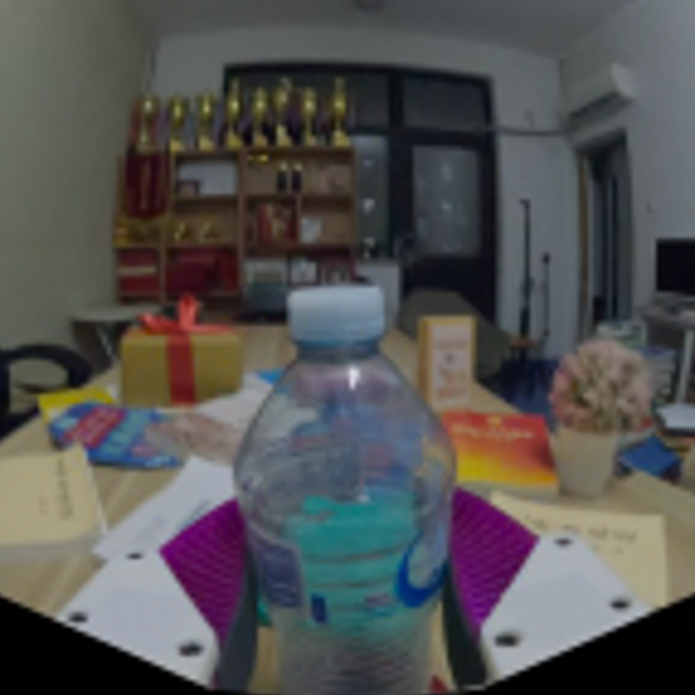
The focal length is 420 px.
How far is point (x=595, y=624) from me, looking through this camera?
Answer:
60 millimetres
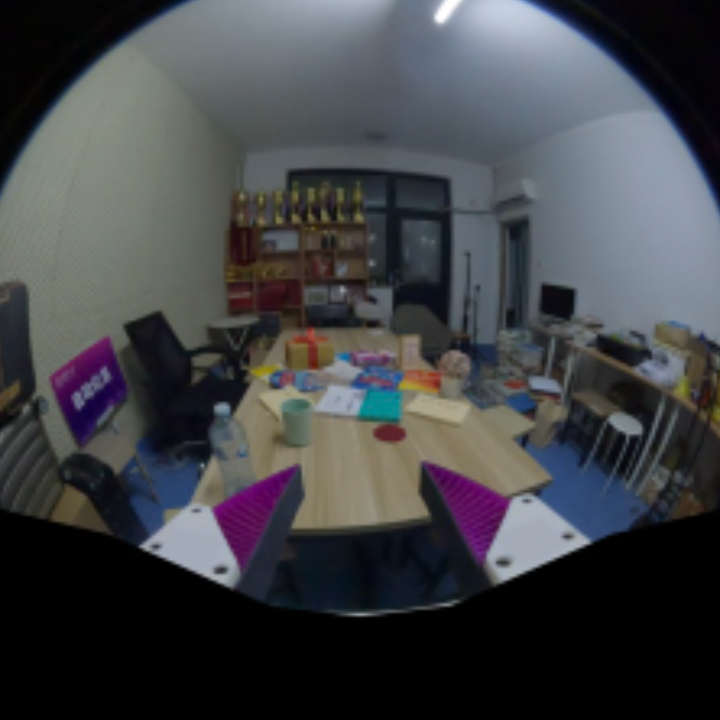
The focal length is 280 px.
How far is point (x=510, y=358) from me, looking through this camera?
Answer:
2635 millimetres
